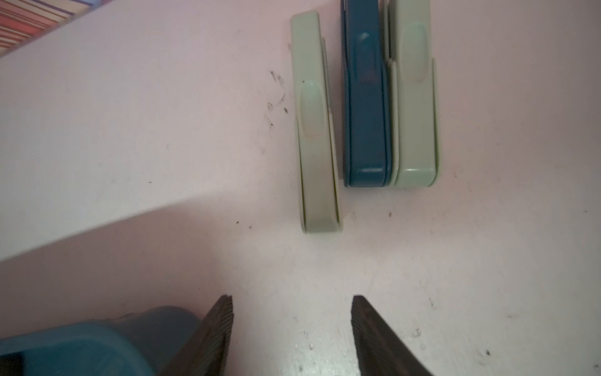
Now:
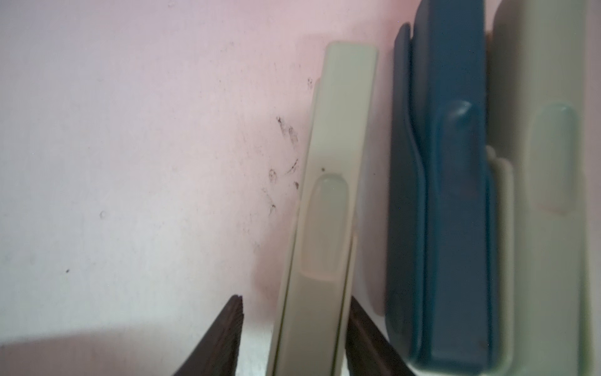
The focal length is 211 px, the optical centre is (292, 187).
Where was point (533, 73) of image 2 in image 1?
[401, 9]
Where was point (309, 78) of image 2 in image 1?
[288, 43]
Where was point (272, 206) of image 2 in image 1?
[271, 124]
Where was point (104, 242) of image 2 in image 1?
[170, 162]
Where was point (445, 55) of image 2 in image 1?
[356, 9]
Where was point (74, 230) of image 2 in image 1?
[152, 158]
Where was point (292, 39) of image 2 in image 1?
[276, 21]
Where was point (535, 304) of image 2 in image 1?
[409, 130]
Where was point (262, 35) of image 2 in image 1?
[257, 22]
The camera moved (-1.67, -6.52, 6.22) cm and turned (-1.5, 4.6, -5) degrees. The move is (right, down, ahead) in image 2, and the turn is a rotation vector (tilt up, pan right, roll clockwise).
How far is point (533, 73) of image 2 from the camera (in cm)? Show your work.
Match in image 1: (401, 9)
Lens distortion: small, but non-square pixels can throw off triangulation
Estimated depth ≈ 7.3 cm
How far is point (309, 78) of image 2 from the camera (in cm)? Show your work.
Match in image 1: (288, 43)
Lens distortion: small, but non-square pixels can throw off triangulation
Estimated depth ≈ 11.8 cm
